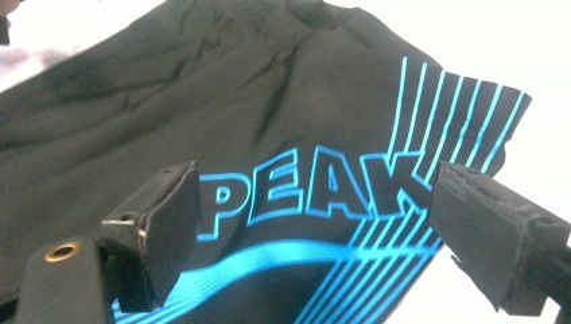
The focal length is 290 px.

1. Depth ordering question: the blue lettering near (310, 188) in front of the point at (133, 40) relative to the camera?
Yes
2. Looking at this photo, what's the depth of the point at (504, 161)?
About 15.2 cm
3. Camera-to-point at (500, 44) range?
About 21.3 cm
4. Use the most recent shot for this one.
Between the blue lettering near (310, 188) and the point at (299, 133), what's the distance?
About 4.0 cm
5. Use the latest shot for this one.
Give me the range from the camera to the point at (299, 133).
About 18.1 cm
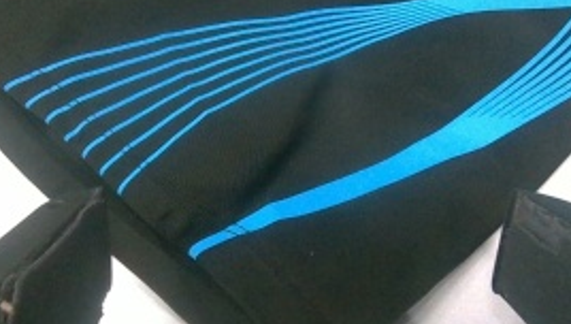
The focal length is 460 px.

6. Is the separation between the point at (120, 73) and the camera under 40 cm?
Yes
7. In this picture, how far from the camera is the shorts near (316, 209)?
About 13.9 cm
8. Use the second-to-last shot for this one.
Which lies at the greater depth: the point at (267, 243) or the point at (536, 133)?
The point at (536, 133)
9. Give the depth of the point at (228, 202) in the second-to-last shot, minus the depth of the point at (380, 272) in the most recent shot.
3.3 cm
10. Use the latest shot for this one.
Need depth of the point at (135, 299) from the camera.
About 12.8 cm
